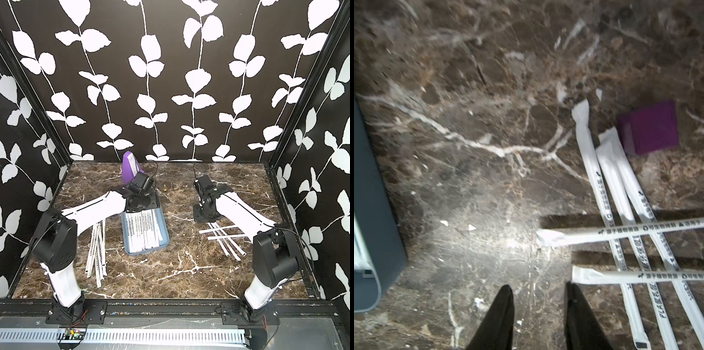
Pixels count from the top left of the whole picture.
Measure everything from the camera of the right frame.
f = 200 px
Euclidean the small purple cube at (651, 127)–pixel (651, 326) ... 190 mm
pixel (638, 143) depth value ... 135 mm
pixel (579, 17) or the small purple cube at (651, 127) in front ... The small purple cube at (651, 127)
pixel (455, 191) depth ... 194 mm
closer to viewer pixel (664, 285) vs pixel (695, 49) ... Pixel (695, 49)
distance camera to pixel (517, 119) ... 174 mm
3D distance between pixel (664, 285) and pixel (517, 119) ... 203 mm
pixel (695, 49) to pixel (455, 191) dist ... 229 mm
